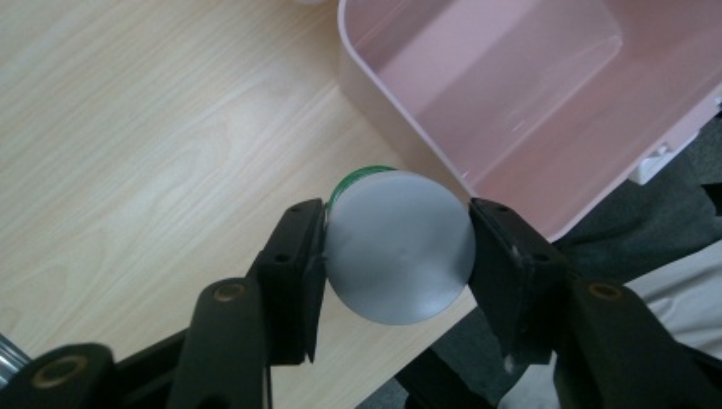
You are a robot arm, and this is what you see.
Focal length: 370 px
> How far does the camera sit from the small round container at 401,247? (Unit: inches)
Roughly 3.7 in
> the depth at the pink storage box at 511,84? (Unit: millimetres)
Roughly 299 mm
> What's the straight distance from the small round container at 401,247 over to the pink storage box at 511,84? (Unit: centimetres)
Roughly 25.8 cm
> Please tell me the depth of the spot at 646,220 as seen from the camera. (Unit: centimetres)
Roughly 40.1 cm
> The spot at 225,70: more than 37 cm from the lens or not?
No
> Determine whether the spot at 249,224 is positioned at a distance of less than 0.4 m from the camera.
Yes
